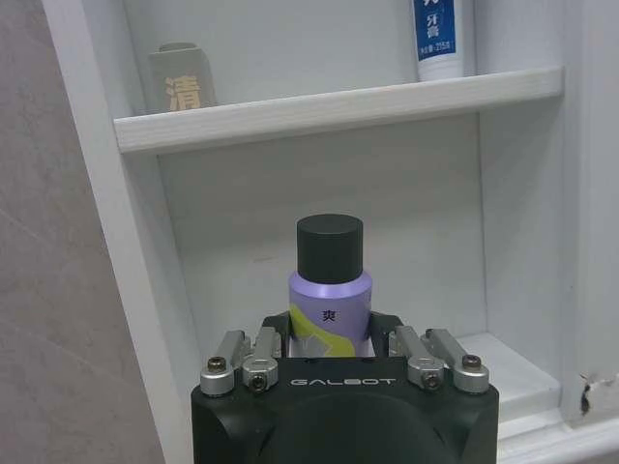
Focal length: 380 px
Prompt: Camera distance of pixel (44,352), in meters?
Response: 0.302 m

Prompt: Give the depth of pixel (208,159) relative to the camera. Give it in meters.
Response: 0.295 m

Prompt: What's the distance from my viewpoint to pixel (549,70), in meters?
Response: 0.232 m

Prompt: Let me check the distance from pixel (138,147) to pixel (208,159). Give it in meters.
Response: 0.097 m

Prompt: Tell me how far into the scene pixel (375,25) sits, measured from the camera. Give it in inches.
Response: 11.4 in

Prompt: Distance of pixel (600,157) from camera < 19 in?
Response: yep

